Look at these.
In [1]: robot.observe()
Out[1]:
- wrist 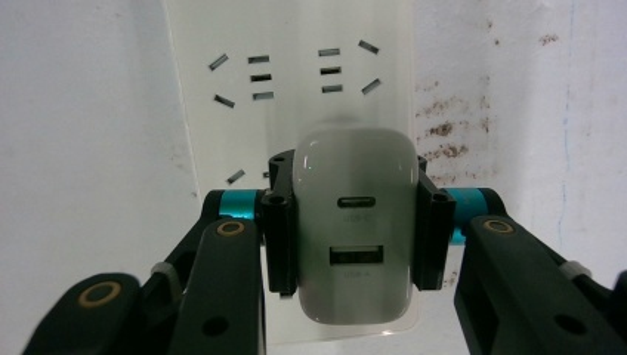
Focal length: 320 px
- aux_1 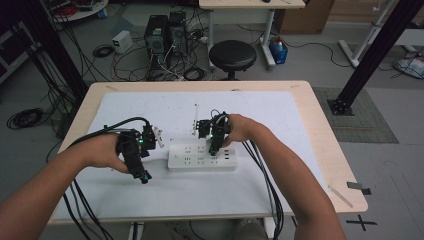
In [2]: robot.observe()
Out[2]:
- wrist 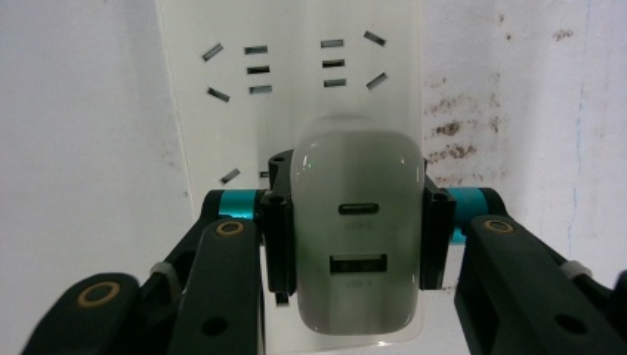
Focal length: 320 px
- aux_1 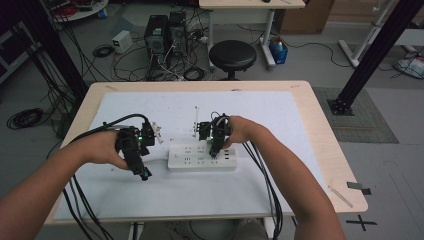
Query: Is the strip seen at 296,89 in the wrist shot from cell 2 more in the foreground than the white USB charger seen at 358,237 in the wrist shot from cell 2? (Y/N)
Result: N
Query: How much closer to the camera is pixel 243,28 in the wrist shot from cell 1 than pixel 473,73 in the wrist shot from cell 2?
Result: 2.5 centimeters
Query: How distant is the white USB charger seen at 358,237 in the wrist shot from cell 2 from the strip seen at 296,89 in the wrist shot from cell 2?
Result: 5.5 centimeters
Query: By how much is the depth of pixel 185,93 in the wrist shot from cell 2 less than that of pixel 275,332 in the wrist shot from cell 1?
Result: 2.9 centimeters
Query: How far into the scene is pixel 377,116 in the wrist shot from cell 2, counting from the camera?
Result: 11.1 centimeters
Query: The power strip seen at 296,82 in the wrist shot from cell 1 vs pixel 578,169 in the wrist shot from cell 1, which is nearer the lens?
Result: The power strip seen at 296,82 in the wrist shot from cell 1
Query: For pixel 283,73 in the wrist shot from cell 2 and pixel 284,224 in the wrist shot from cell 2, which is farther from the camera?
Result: Pixel 283,73 in the wrist shot from cell 2
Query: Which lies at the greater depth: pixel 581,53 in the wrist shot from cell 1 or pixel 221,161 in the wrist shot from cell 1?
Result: Pixel 581,53 in the wrist shot from cell 1
